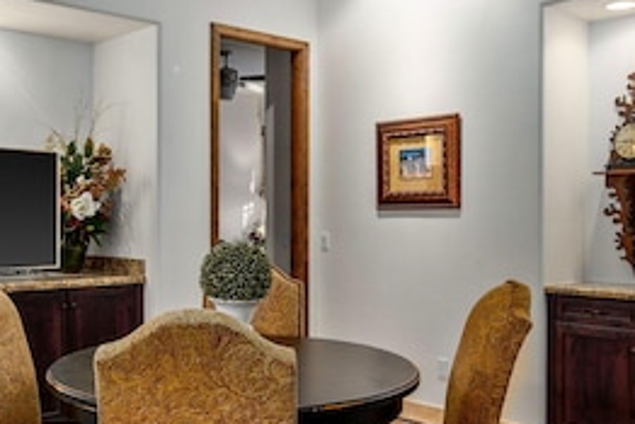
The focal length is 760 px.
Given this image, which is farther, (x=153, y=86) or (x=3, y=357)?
(x=153, y=86)

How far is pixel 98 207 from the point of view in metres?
4.64

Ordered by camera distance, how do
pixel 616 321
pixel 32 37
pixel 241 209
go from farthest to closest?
1. pixel 241 209
2. pixel 32 37
3. pixel 616 321

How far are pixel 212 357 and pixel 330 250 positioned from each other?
3841 millimetres

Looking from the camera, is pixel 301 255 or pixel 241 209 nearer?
pixel 301 255

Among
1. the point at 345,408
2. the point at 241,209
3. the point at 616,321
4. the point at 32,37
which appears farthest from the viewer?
the point at 241,209

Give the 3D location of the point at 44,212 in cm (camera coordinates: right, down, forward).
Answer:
(-167, 0, 453)

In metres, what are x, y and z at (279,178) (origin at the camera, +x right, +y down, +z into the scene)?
(-0.30, -0.25, 5.75)

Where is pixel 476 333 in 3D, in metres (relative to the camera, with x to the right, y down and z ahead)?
(0.49, 0.38, 2.43)

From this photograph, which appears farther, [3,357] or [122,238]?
[122,238]

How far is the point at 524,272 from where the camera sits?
4.39 m

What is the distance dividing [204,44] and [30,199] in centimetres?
147

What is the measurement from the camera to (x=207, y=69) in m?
4.87

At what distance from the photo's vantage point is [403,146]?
4984 millimetres

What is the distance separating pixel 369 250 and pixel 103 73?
216 centimetres

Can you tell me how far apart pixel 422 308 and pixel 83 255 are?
2.19m

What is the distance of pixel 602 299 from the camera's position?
4.14 meters

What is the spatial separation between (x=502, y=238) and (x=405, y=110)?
3.49 feet

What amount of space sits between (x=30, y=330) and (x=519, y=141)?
9.68ft

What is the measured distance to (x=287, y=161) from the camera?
5.65 metres

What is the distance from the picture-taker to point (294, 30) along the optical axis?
5395 mm

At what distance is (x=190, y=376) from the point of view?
158cm

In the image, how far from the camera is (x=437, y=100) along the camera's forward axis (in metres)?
4.84
